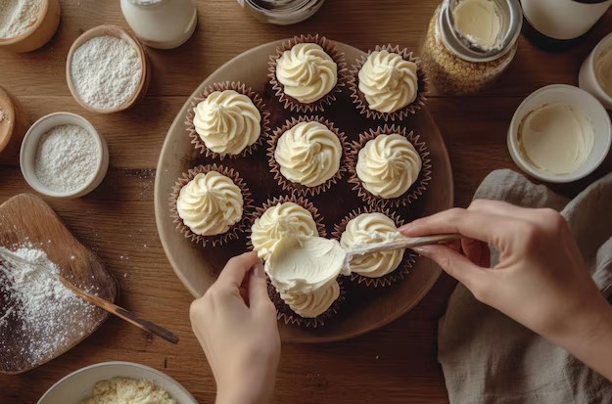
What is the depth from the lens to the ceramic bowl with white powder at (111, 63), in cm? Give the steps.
Edges: (107, 24), (107, 114)
Actual size parallel to the image plane: about 8.4 cm
Size in pixels = 114 - 24 = 90 px
Focal length: about 700 px
Distance from the camera = focal length * actual size / size in pixels = 700 * 8.4 / 90 = 65.3 cm
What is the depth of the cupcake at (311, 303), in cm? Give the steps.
Edges: (270, 296), (346, 292)
Actual size parallel to the image plane: about 6.5 cm
Size in pixels = sqrt((346 - 270)^2 + (296 - 292)^2) = 76 px
Distance from the camera = focal length * actual size / size in pixels = 700 * 6.5 / 76 = 59.9 cm
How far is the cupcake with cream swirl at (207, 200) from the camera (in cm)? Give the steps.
Edges: (170, 205), (254, 205)
Actual size parallel to the image plane: about 7.3 cm
Size in pixels = 254 - 170 = 84 px
Distance from the camera = focal length * actual size / size in pixels = 700 * 7.3 / 84 = 60.8 cm
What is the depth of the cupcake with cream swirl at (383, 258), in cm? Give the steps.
Edges: (359, 208), (389, 285)
Actual size parallel to the image plane: about 7.0 cm
Size in pixels = sqrt((389 - 359)^2 + (285 - 208)^2) = 83 px
Distance from the camera = focal length * actual size / size in pixels = 700 * 7.0 / 83 = 59.0 cm
